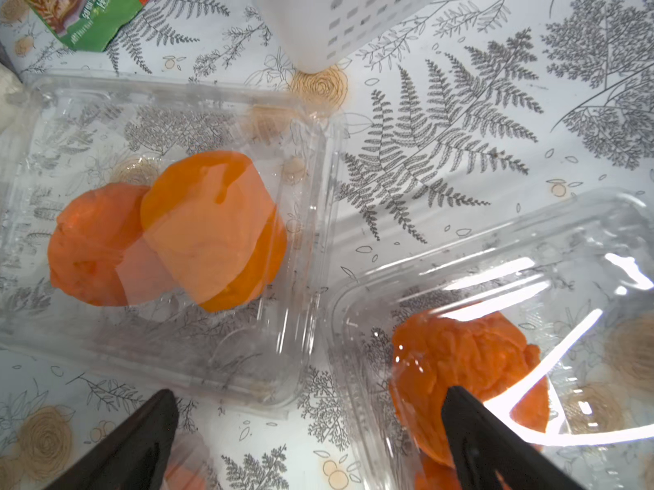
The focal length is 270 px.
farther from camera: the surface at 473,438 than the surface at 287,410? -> no
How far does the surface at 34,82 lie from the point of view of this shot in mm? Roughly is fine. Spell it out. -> two hundred three millimetres
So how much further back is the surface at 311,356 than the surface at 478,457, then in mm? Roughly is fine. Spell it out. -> eighty-six millimetres
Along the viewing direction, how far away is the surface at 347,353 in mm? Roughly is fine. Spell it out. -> one hundred sixty-seven millimetres
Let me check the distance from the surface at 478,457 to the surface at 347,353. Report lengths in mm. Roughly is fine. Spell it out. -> ninety-one millimetres
